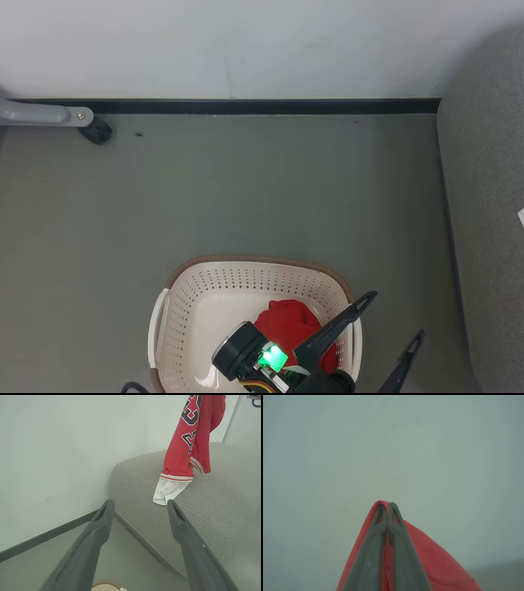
[INFO] spatial distance the spot at x=243, y=496 to the soft red jersey near x=182, y=458: 0.28 m
[INFO] depth of the soft red jersey near x=182, y=458: 0.38 m
[INFO] the spot at x=117, y=488 depth value: 0.60 m
[INFO] the spot at x=190, y=476 observed depth: 0.41 m
[INFO] depth reading for the spot at x=257, y=498: 0.47 m
[INFO] the spot at x=243, y=496-to-spot at x=67, y=469 depth gap: 0.13 m
[INFO] the spot at x=126, y=544 range from camera: 0.65 m
